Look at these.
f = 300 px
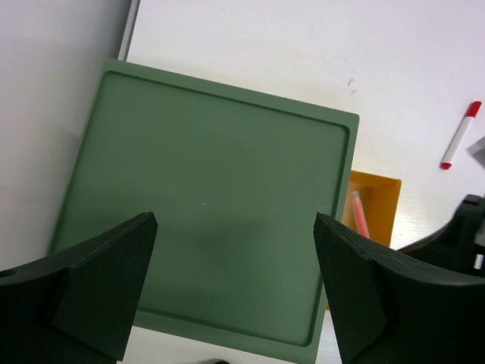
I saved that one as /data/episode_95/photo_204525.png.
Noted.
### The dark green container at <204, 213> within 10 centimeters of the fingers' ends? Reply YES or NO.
YES

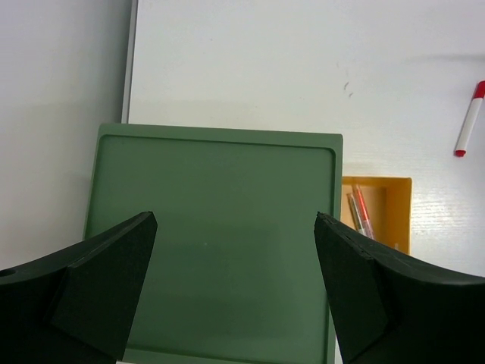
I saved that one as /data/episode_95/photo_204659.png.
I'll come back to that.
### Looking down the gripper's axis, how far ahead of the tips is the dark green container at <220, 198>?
5.8 centimeters

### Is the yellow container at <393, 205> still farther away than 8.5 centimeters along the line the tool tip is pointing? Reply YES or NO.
YES

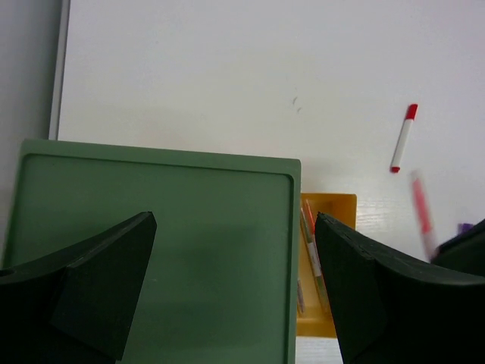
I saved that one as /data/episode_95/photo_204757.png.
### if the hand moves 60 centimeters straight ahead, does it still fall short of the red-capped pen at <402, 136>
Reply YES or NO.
NO

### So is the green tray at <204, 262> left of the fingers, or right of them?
left

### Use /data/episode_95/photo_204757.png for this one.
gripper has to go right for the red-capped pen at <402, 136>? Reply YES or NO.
YES

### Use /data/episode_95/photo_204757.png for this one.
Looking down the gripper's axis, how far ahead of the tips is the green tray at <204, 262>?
1.0 centimeters

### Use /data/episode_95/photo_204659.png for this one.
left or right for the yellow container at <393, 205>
right

